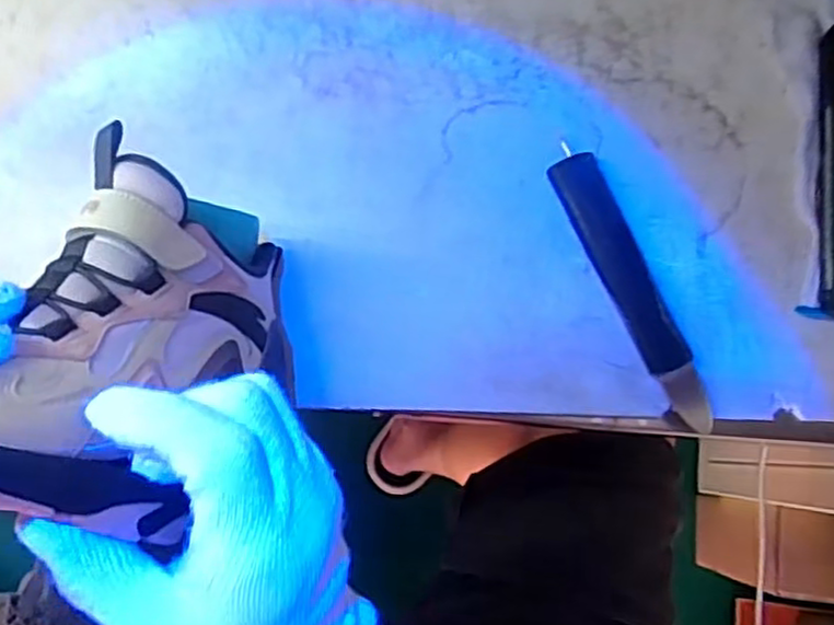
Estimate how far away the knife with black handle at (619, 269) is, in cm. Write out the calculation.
Edge pixels: (561, 142), (706, 433)
Real size ≈ 18.1 cm
Apparent size = √((706 - 561)² + (433 - 142)²) = 325 px
Focal length ≈ 760 px
Distance from the camera = focal length × real size / apparent size = 760 × 18.1 / 325 = 42.3 cm
